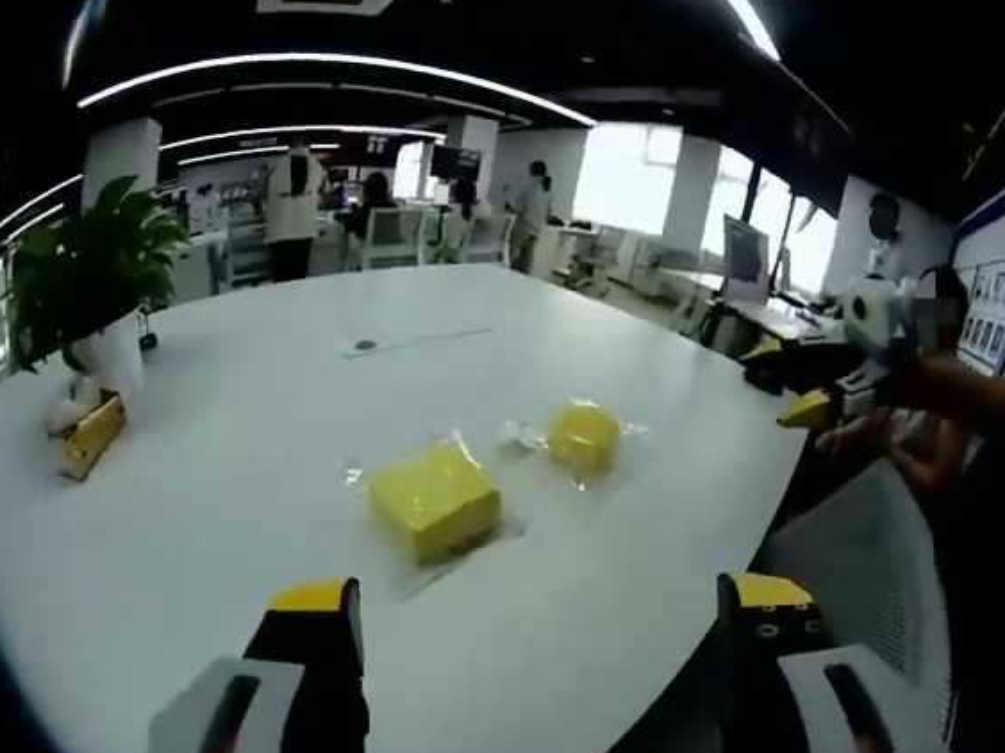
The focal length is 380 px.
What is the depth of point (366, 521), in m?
0.281
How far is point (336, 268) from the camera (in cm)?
260.8
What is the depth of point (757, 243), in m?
0.934
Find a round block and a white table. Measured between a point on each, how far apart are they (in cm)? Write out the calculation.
Round block: at (584, 436), depth ≈ 38.0 cm
White table: at (231, 513), depth ≈ 24.2 cm
Offset across the image ≈ 32.6 cm
Depth offset = 38.0 - 24.2 = 13.8 cm
Total distance = sqrt(offset across the image^2 + depth offset^2) = sqrt(32.6^2 + 13.8^2) = 35.4 cm
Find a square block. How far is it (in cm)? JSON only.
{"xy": [434, 498], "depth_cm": 27.0}
